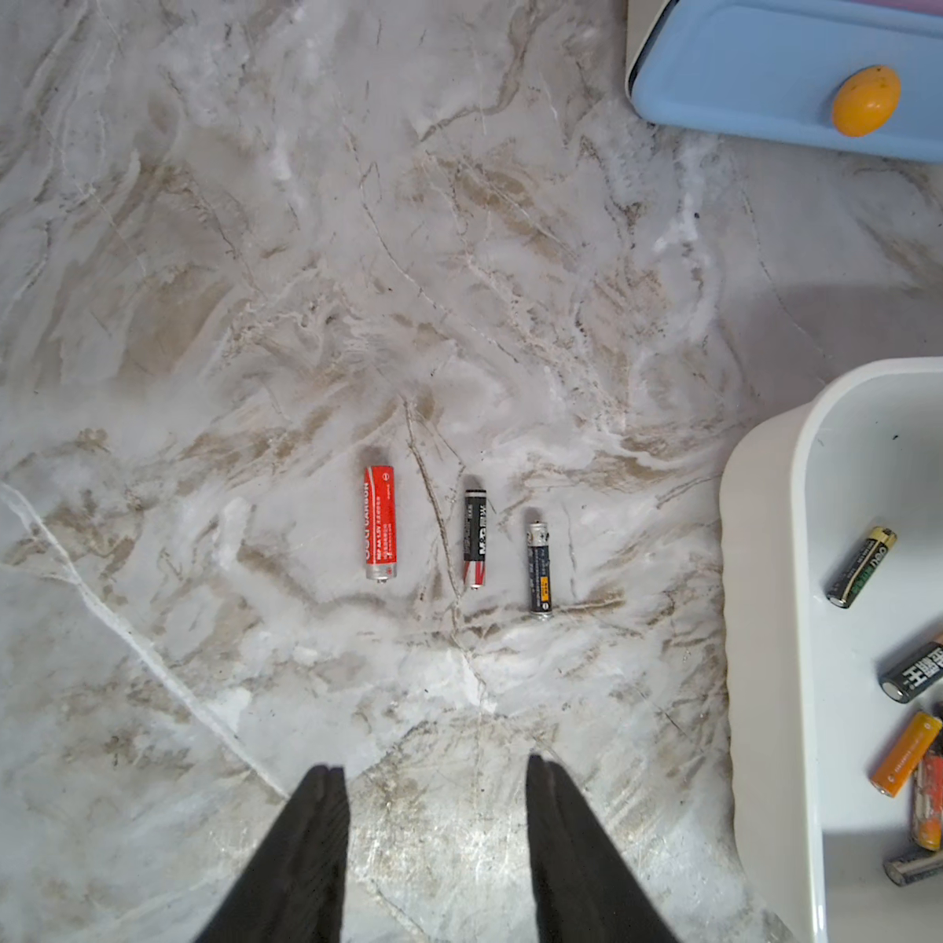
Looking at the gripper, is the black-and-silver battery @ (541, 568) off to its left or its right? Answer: Right
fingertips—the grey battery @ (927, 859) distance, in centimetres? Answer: 31.5 cm
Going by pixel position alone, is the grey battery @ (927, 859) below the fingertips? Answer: Yes
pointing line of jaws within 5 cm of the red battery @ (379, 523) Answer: Yes
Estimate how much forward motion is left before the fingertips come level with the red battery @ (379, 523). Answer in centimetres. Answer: 14.0 cm
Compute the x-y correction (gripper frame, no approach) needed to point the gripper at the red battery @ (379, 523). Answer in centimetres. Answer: Left 2.6 cm; down 3.0 cm
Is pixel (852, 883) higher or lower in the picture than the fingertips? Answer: Lower
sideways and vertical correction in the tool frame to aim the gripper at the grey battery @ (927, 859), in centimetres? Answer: Right 24.1 cm; down 18.0 cm
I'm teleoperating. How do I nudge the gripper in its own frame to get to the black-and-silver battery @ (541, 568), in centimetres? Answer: Right 4.7 cm; down 5.3 cm; forward 14.1 cm
